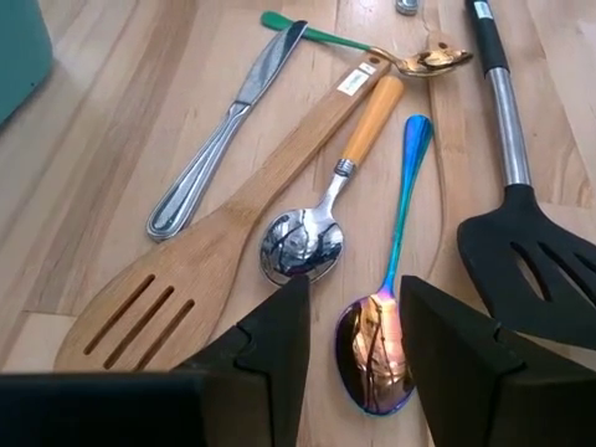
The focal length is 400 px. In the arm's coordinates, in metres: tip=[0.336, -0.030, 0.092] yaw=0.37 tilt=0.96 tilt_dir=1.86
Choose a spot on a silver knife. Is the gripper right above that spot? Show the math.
Silver knife: pixel (173, 212)
Going straight down, the gripper lands at: (322, 383)
Offset right in the picture ≈ -0.084 m
Offset up in the picture ≈ 0.086 m
Picture right, in the arm's axes = (cos(yaw), sin(yaw)) = (cos(0.37), sin(0.37)) = (0.932, 0.362)
Picture up, in the arm's axes = (-sin(yaw), cos(yaw)) = (-0.362, 0.932)
Move = offset right × picture right + offset up × picture up = -0.084 × (0.932, 0.362) + 0.086 × (-0.362, 0.932) = (-0.109, 0.050) m
Goal = tip + move = (0.336, -0.030) + (-0.109, 0.050) = (0.227, 0.020) m
Distance to move = √((-0.109)² + 0.050²) = 0.120 m
Lined up (within 0.02 m)? 0.120 ≥ 0.02, so no
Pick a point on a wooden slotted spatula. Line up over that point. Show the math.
Wooden slotted spatula: pixel (148, 320)
Going straight down, the gripper lands at: (322, 383)
Offset right in the picture ≈ -0.083 m
Offset up in the picture ≈ 0.024 m
Picture right, in the arm's axes = (cos(yaw), sin(yaw)) = (cos(0.37), sin(0.37)) = (0.932, 0.362)
Picture up, in the arm's axes = (-sin(yaw), cos(yaw)) = (-0.362, 0.932)
Move = offset right × picture right + offset up × picture up = -0.083 × (0.932, 0.362) + 0.024 × (-0.362, 0.932) = (-0.086, -0.008) m
Goal = tip + move = (0.336, -0.030) + (-0.086, -0.008) = (0.250, -0.038) m
Distance to move = √((-0.086)² + (-0.008)²) = 0.086 m
Lined up already (within 0.02 m)? 0.086 ≥ 0.02, so no
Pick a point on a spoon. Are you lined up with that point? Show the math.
Spoon: pixel (369, 349)
Going straight down, the gripper lands at: (322, 383)
Offset right in the picture ≈ 0.019 m
Offset up in the picture ≈ 0.010 m
Picture right, in the arm's axes = (cos(yaw), sin(yaw)) = (cos(0.37), sin(0.37)) = (0.932, 0.362)
Picture up, in the arm's axes = (-sin(yaw), cos(yaw)) = (-0.362, 0.932)
Move = offset right × picture right + offset up × picture up = 0.019 × (0.932, 0.362) + 0.010 × (-0.362, 0.932) = (0.014, 0.016) m
Goal = tip + move = (0.336, -0.030) + (0.014, 0.016) = (0.350, -0.014) m
Distance to move = √(0.014² + 0.016²) = 0.021 m
Lined up (within 0.02 m)? 0.021 ≥ 0.02, so no
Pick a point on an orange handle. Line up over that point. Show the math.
Orange handle: pixel (388, 92)
Going straight down, the gripper lands at: (322, 383)
Offset right in the picture ≈ 0.045 m
Offset up in the picture ≈ 0.195 m
Picture right, in the arm's axes = (cos(yaw), sin(yaw)) = (cos(0.37), sin(0.37)) = (0.932, 0.362)
Picture up, in the arm's axes = (-sin(yaw), cos(yaw)) = (-0.362, 0.932)
Move = offset right × picture right + offset up × picture up = 0.045 × (0.932, 0.362) + 0.195 × (-0.362, 0.932) = (-0.029, 0.198) m
Goal = tip + move = (0.336, -0.030) + (-0.029, 0.198) = (0.307, 0.168) m
Distance to move = √((-0.029)² + 0.198²) = 0.200 m
Lined up already (within 0.02 m)? 0.200 ≥ 0.02, so no
